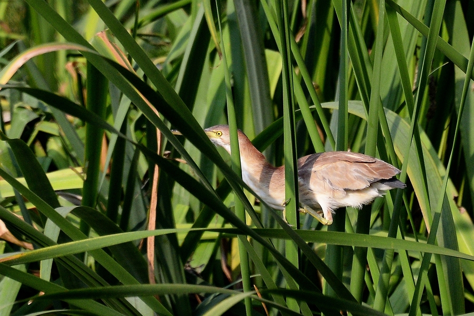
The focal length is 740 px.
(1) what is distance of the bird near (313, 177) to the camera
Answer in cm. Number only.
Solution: 103
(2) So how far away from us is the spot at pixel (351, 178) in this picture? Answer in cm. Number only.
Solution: 99
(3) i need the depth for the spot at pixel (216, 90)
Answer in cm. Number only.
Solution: 112
